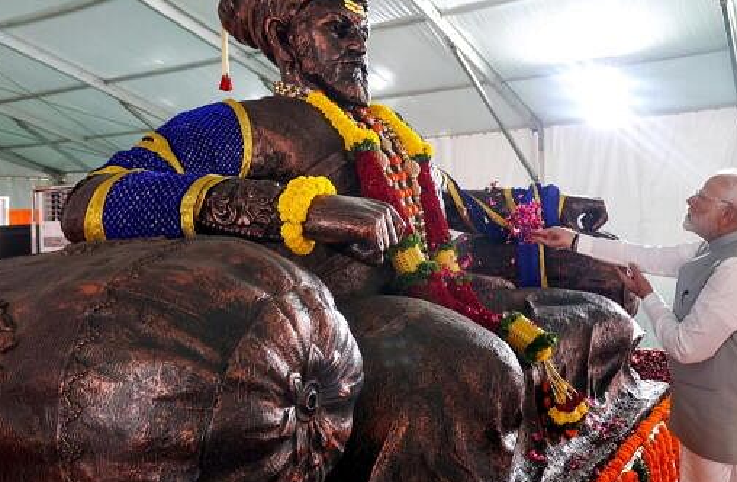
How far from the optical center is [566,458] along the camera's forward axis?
1629mm

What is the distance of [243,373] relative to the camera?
0.84 meters

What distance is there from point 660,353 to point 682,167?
166 inches

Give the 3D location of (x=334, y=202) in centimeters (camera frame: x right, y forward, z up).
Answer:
(-6, 117, 7)

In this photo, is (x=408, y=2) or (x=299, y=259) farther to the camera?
(x=408, y=2)

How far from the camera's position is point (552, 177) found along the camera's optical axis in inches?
310

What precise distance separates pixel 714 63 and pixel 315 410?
6.38 metres

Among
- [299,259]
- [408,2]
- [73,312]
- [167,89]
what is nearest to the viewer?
[73,312]

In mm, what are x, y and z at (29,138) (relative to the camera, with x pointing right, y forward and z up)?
(-6395, 12779, 1931)

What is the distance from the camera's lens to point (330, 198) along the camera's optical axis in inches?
46.6

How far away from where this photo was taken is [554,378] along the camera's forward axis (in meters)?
1.56

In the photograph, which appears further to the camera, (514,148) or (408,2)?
(514,148)

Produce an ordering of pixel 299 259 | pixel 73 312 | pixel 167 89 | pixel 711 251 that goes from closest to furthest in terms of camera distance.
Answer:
pixel 73 312
pixel 299 259
pixel 711 251
pixel 167 89

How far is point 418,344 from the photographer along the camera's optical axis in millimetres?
1265

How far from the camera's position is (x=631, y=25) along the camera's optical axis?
5.76 metres

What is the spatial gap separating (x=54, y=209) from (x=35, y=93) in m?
4.38

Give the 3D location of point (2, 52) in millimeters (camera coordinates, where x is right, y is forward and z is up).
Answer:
(-4777, 8797, 2449)

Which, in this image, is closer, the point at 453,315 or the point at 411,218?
the point at 453,315

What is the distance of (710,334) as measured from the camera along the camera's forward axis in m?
2.28

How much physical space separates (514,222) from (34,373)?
164cm

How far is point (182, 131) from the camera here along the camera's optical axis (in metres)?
1.54

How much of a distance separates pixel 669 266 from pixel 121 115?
28.9 ft

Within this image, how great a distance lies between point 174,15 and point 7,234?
287 centimetres
